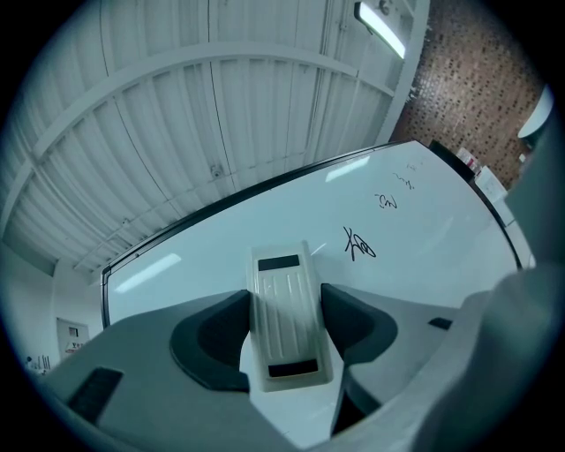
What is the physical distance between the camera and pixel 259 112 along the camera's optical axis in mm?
1042

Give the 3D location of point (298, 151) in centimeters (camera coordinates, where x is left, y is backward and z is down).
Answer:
(-20.5, -168.9, -101.5)

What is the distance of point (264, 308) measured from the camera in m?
0.081

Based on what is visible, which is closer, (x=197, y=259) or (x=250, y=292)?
(x=250, y=292)

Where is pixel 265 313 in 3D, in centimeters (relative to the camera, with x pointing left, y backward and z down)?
(1.2, -7.9, 6.0)

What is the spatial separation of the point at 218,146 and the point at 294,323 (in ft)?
4.782

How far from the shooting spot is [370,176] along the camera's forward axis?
0.224m

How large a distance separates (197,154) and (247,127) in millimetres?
543

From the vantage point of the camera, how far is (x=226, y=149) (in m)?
1.166

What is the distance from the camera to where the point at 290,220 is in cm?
16.3

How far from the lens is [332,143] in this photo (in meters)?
1.904

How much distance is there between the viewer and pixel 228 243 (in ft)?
0.473

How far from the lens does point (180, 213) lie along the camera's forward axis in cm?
133.0

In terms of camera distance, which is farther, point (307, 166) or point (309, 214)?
point (307, 166)

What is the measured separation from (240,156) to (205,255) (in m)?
1.462

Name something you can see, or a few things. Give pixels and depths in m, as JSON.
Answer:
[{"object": "eraser", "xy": [284, 318], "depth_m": 0.078}]

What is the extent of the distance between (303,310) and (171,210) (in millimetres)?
1730
